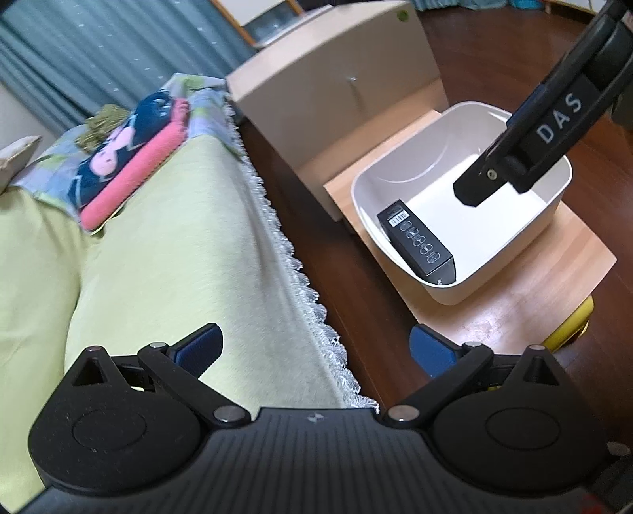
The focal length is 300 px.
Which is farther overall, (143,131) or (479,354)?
(143,131)

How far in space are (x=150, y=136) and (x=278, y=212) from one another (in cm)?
51.7

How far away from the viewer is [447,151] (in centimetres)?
45.4

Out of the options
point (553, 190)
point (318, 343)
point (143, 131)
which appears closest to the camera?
point (553, 190)

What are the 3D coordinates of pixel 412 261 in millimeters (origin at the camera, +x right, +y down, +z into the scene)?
(121, 5, 370)

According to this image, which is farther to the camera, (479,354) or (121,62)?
(121,62)

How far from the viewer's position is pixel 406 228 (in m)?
0.387

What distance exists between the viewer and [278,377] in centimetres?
30.8

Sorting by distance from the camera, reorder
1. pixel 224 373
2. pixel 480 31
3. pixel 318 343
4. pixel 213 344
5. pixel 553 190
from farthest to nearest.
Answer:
1. pixel 480 31
2. pixel 318 343
3. pixel 553 190
4. pixel 224 373
5. pixel 213 344

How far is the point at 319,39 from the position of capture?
17.34 inches

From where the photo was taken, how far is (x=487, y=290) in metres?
0.371

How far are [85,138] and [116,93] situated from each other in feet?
1.740

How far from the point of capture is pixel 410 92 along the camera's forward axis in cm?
53.1

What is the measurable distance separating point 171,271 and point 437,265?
0.358 meters

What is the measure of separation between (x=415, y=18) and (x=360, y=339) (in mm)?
692

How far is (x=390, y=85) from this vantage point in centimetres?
51.0

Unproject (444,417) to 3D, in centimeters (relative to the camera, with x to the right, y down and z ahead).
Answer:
(2.9, 3.7, 5.6)

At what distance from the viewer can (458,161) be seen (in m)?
0.475

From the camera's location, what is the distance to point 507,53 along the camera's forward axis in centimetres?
87.5

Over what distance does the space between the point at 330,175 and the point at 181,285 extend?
0.396m

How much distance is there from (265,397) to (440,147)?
17.77 inches

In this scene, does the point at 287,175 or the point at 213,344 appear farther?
the point at 287,175

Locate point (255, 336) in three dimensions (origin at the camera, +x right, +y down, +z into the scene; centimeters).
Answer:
(-7.3, 9.2, 33.0)
